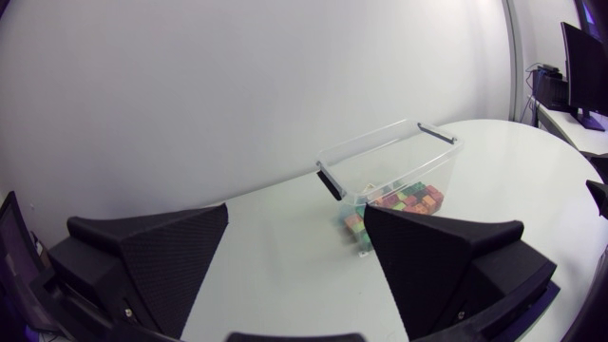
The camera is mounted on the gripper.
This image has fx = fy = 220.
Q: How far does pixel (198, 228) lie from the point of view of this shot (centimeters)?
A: ~7.3 cm
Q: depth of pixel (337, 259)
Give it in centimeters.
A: ~40.1 cm
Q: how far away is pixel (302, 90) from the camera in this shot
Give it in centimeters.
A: ~63.1 cm
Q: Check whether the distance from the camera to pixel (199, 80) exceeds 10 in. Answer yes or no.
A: yes
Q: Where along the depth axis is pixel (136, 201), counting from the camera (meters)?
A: ~0.656 m
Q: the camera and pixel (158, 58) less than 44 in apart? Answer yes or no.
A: yes
